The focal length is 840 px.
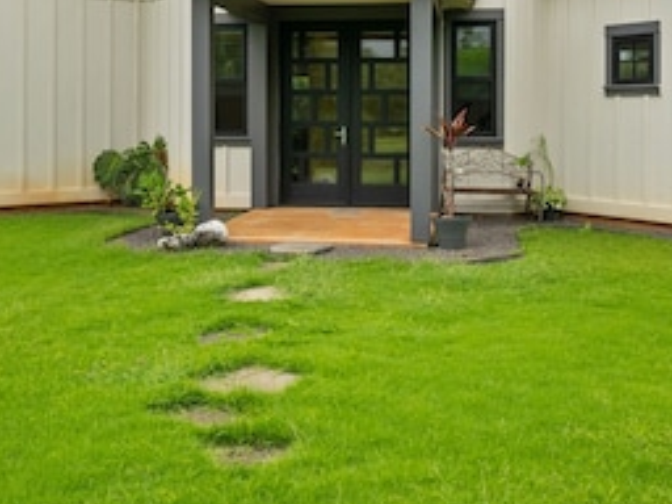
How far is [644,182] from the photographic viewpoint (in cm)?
1011

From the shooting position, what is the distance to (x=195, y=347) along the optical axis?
5.11 meters

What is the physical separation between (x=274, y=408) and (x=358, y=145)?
797 cm

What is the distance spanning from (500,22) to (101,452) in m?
8.83

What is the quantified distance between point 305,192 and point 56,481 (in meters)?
8.77

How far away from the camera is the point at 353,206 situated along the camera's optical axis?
1172 cm

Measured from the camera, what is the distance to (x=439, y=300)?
20.5 feet

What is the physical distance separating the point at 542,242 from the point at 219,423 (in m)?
5.85

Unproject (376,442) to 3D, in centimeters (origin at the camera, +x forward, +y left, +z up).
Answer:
(357, -18, -78)

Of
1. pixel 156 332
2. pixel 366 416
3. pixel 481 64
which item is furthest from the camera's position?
pixel 481 64

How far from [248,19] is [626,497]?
9.28m

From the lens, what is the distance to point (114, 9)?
508 inches

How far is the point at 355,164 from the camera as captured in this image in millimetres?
11690

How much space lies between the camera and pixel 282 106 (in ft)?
38.6

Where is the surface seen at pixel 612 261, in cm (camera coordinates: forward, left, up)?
(779, -262, -8)

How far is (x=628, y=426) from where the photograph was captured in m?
3.66

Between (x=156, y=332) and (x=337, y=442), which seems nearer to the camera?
(x=337, y=442)

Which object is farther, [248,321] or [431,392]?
[248,321]

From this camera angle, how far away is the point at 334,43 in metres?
11.5

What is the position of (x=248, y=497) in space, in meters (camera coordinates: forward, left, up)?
(3.08, 0.30, -0.85)

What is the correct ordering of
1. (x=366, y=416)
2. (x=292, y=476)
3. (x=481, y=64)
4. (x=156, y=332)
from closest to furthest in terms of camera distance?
1. (x=292, y=476)
2. (x=366, y=416)
3. (x=156, y=332)
4. (x=481, y=64)

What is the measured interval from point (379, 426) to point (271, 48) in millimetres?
8612

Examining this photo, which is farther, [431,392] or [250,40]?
[250,40]
